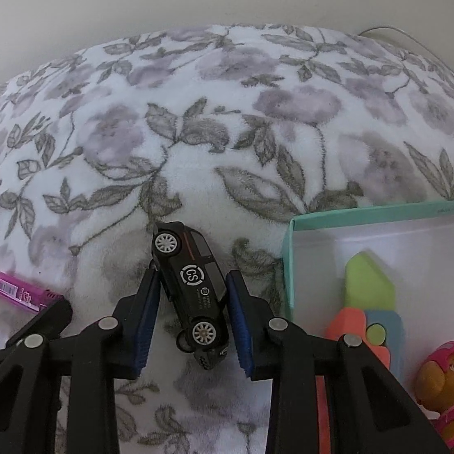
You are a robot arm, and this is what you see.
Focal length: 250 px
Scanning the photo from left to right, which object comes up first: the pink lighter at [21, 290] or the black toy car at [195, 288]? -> the pink lighter
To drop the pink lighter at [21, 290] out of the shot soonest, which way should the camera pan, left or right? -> right
